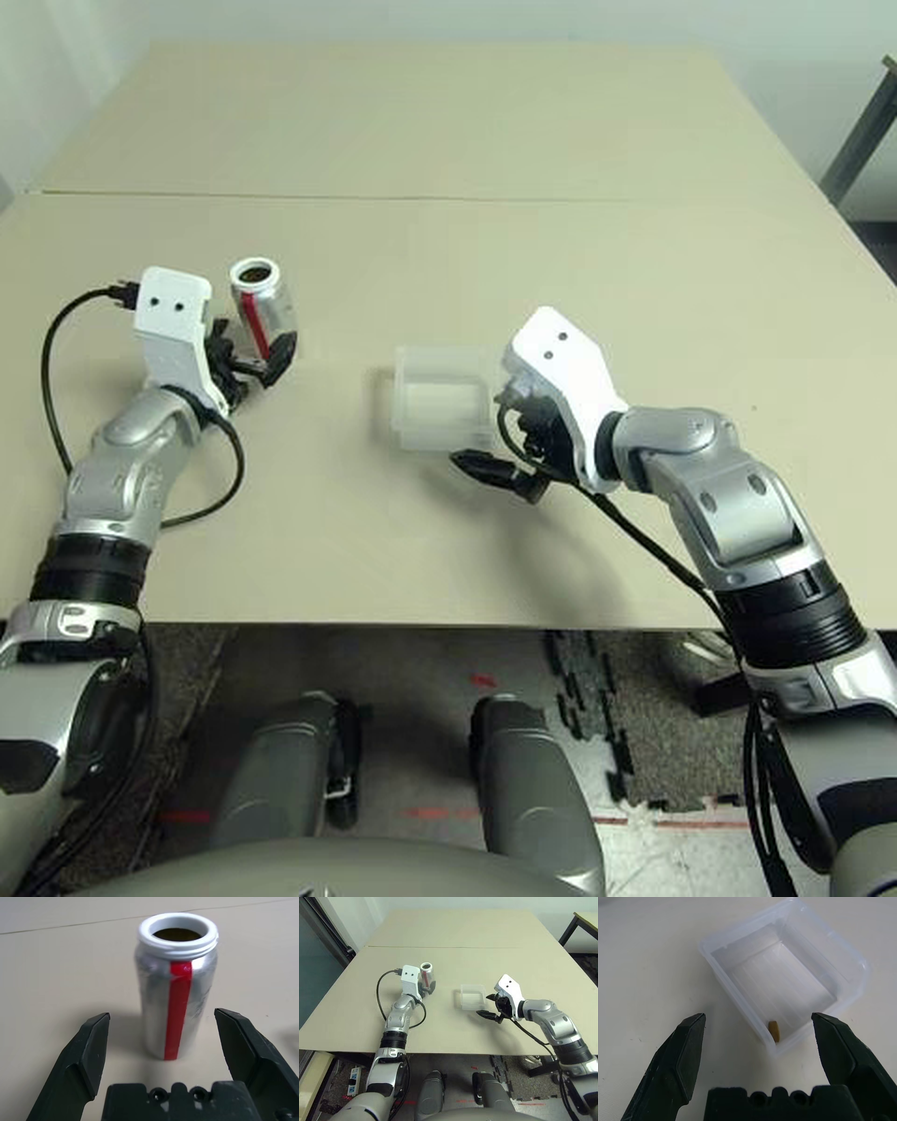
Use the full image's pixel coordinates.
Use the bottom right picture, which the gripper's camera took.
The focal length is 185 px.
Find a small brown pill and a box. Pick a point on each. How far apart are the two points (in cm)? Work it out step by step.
Small brown pill: pixel (774, 1030), depth ≈ 16.8 cm
Box: pixel (785, 976), depth ≈ 19.5 cm
Gap in the image plane ≈ 5.6 cm
Depth gap = 19.5 - 16.8 = 2.7 cm
Straight-line distance = sqrt(gap in the image plane^2 + depth gap^2) = sqrt(5.6^2 + 2.7^2) = 6.2 cm
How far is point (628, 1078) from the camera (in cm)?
15.2
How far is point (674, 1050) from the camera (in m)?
0.084
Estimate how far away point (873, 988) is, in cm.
18.9
